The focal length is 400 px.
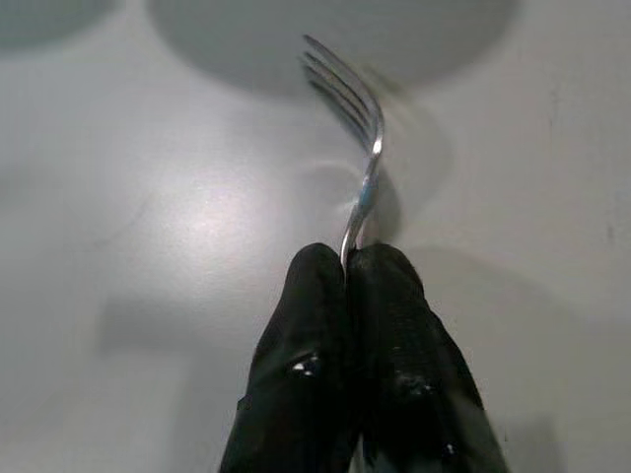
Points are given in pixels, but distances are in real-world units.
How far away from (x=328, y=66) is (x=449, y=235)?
70mm

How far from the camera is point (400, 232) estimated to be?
11.3 cm

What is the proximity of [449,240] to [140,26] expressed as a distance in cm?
13.7

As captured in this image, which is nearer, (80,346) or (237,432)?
(237,432)

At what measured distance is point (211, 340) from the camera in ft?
0.347

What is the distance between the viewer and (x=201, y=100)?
134 millimetres

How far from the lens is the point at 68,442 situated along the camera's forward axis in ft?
0.327

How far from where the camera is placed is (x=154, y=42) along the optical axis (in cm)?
14.6

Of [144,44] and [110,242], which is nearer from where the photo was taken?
[110,242]

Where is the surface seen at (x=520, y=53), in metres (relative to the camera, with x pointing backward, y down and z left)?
(-0.136, -0.063, -0.072)

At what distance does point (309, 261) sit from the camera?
87 millimetres

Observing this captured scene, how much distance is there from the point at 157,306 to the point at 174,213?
0.092 feet

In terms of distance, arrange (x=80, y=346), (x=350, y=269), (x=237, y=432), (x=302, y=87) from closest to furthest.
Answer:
1. (x=237, y=432)
2. (x=350, y=269)
3. (x=80, y=346)
4. (x=302, y=87)

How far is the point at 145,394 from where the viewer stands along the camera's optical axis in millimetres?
103

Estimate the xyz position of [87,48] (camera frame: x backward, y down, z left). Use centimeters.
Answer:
(-14.7, -7.0, 8.4)

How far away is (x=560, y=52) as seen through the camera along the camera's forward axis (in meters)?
0.136

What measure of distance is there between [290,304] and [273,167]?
0.200ft
